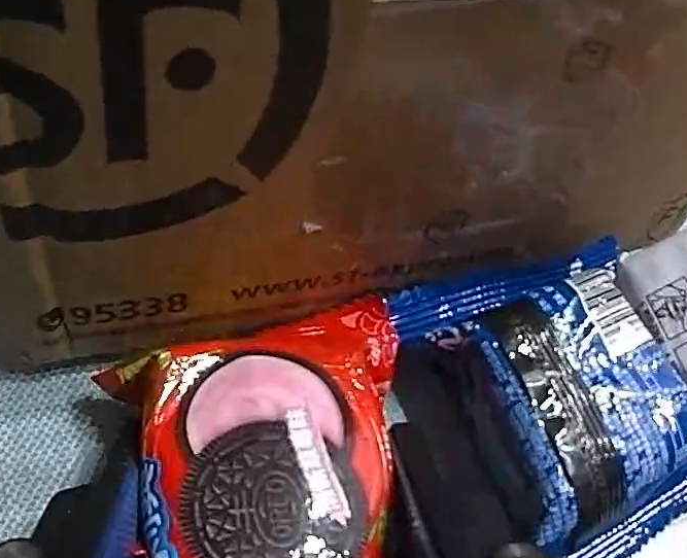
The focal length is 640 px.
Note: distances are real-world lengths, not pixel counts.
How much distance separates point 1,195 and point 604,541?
0.141 m

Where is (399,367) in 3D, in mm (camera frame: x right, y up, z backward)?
(13, -21, -149)

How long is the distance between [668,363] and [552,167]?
0.181 ft

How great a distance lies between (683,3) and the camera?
108mm

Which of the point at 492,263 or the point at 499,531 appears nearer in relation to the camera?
the point at 499,531

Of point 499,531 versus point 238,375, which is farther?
point 238,375

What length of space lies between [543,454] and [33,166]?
0.108m

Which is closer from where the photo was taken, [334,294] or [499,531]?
[499,531]

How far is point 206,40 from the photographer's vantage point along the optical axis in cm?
8.3

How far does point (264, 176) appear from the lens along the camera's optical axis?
0.107 metres

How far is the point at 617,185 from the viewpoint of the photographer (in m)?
0.152

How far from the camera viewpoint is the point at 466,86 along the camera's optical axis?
4.26 inches

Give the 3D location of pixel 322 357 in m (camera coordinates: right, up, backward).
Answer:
(-0.004, -0.015, -0.119)

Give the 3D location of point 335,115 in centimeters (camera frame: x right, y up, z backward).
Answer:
(-0.1, 2.7, -10.2)

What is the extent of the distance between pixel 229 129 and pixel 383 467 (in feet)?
0.202

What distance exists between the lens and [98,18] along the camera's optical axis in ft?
0.242

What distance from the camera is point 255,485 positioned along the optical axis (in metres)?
0.102

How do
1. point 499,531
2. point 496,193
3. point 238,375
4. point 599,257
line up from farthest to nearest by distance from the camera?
point 599,257, point 496,193, point 238,375, point 499,531

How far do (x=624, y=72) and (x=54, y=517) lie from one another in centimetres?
13.4

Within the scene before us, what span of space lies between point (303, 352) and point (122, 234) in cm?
4.0

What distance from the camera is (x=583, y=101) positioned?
0.122m

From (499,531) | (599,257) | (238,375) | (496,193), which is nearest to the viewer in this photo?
(499,531)

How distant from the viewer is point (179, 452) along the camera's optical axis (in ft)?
0.343
